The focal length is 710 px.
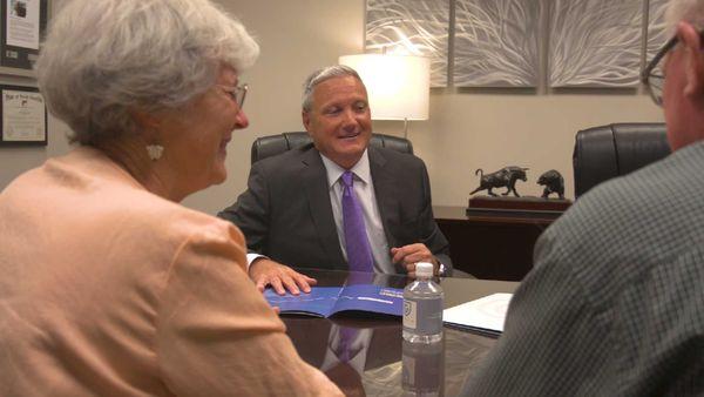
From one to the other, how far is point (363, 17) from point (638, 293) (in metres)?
3.65

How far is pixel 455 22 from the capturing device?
12.8ft

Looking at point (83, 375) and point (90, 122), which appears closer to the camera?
point (83, 375)

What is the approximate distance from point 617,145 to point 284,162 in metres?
1.15

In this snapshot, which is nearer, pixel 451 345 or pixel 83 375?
pixel 83 375

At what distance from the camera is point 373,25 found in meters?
4.03

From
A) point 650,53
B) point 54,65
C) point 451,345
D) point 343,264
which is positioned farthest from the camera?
point 650,53

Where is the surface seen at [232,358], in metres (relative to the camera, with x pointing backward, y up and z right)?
(-0.88, -0.20, -0.15)

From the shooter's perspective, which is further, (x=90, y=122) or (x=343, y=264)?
(x=343, y=264)

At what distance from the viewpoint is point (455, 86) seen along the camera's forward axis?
3953 mm

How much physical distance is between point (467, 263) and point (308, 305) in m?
1.93

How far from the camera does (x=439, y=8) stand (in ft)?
12.8

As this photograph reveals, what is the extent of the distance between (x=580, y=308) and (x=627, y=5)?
11.2 feet

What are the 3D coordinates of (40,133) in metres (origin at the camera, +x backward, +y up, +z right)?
(-3.06, 0.28, -1.34)

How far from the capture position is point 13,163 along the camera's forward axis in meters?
2.93

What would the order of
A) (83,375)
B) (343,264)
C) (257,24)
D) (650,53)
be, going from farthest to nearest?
(257,24)
(650,53)
(343,264)
(83,375)

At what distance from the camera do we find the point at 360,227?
2.39m

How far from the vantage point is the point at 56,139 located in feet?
10.6

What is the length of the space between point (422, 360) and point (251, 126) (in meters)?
3.13

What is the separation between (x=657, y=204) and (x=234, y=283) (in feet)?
1.62

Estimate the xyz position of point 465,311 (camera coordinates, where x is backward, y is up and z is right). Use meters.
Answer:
(-1.63, -0.26, 0.26)

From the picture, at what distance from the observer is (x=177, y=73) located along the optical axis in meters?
1.03

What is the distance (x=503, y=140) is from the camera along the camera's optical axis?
393 cm
